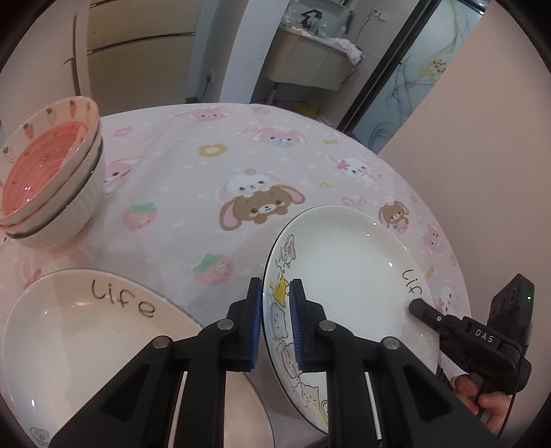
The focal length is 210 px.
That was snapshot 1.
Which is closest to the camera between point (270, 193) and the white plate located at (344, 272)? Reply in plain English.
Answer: I'd say the white plate located at (344, 272).
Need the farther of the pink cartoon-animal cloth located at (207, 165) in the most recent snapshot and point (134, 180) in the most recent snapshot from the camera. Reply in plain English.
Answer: My answer is the pink cartoon-animal cloth located at (207, 165) in the most recent snapshot.
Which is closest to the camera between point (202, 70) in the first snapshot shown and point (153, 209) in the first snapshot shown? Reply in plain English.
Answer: Looks like point (153, 209) in the first snapshot shown.
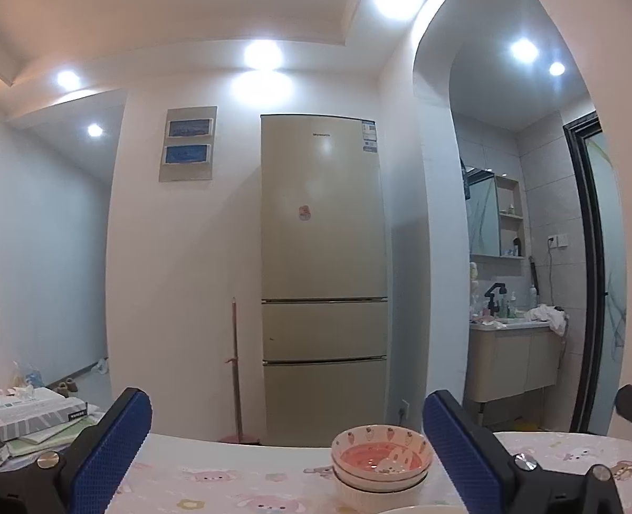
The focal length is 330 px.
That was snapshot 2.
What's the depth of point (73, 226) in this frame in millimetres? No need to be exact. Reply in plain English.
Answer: Estimated at 2739 mm.
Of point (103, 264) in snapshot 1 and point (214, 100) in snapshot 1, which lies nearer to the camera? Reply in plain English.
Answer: Point (103, 264) in snapshot 1 is in front.
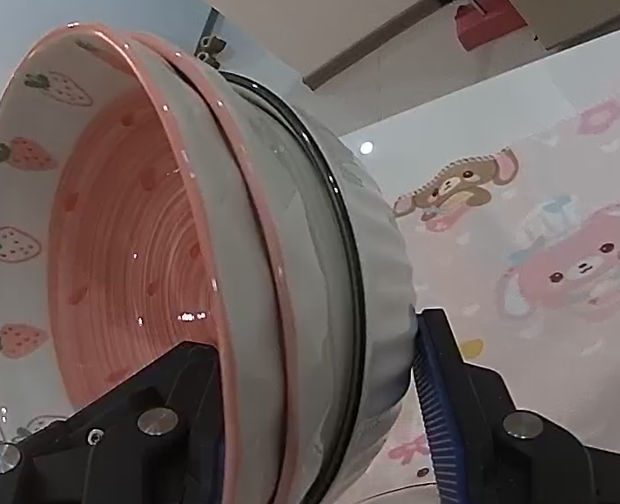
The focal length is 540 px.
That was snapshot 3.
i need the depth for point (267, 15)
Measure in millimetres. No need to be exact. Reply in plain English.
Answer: Roughly 1729 mm from the viewpoint.
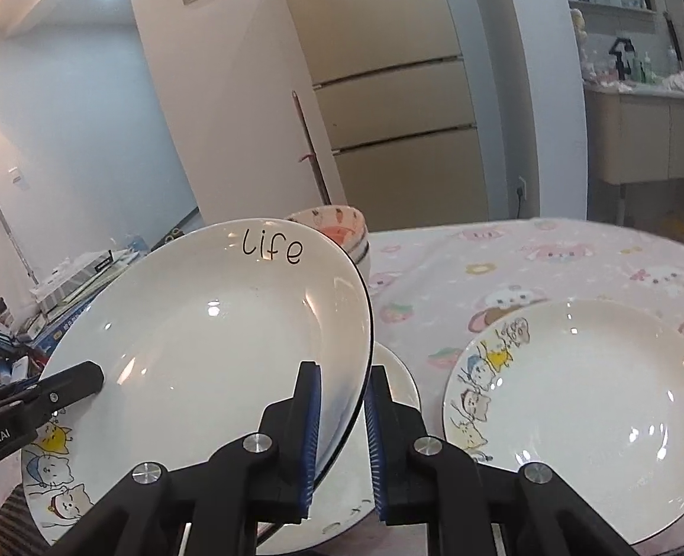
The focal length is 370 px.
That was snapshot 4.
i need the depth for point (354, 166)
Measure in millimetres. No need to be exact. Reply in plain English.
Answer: That's 1240 mm.
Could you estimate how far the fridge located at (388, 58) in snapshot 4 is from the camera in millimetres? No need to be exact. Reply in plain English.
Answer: 1024 mm or so.
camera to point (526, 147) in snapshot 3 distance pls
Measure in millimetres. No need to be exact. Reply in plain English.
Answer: That's 286 mm.
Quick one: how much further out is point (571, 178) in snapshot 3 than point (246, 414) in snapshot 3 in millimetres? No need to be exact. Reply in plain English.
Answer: 183 mm farther.
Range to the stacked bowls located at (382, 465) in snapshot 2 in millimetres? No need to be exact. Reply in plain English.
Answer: Approximately 354 mm.
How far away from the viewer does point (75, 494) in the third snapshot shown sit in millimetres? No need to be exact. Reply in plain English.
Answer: Point (75, 494) in the third snapshot shown sits about 66 mm away.
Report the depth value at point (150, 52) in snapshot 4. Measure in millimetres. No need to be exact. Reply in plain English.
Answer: Roughly 1476 mm.
